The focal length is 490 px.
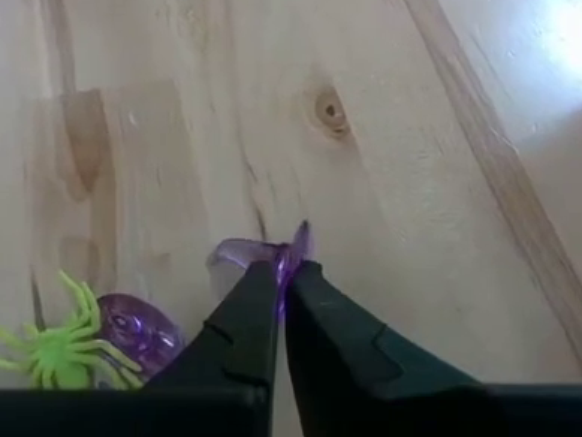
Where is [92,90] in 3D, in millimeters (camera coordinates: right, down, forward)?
(-55, -35, 128)

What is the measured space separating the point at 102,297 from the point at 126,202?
0.079 ft

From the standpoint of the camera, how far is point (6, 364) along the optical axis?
99mm

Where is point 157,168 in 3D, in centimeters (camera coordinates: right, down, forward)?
(-3.5, -1.3, 12.2)

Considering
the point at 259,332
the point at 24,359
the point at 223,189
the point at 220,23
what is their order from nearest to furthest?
the point at 259,332 → the point at 24,359 → the point at 223,189 → the point at 220,23

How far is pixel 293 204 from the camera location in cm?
12.5

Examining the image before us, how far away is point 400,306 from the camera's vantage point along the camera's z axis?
0.119 metres

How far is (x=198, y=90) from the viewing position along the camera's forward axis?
0.133 m

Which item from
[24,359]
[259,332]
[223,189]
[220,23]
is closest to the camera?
[259,332]

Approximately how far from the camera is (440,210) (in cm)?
13.1

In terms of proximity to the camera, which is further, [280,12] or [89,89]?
[280,12]

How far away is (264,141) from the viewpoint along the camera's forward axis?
0.427ft

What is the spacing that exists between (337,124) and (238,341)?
8.2cm

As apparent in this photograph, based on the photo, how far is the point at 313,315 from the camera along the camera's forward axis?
81 millimetres

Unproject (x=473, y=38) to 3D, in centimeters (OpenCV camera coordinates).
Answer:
(5.6, -5.6, 15.6)

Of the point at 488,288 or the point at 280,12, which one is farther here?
the point at 280,12

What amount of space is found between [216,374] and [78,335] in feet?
0.184

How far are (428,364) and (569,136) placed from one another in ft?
0.360

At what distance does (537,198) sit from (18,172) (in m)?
0.136

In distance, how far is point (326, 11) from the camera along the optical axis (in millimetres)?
151

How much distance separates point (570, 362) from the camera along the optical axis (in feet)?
0.396

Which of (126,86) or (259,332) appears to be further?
(126,86)

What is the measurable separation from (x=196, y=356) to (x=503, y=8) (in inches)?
6.08
